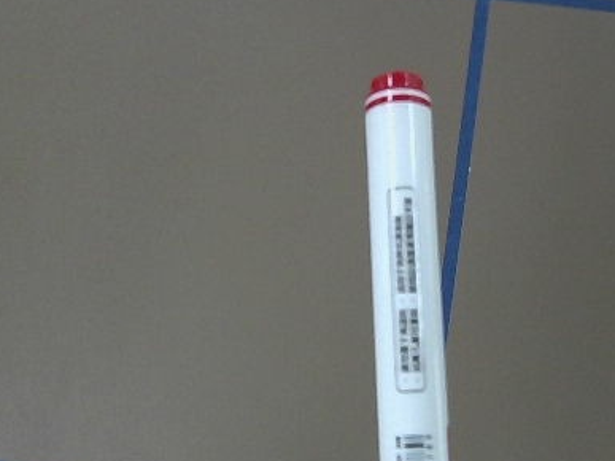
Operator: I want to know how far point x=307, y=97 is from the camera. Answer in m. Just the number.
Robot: 0.547
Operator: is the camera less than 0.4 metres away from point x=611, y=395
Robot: No.
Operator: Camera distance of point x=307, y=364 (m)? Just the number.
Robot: 0.554
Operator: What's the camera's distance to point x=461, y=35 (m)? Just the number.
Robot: 0.528
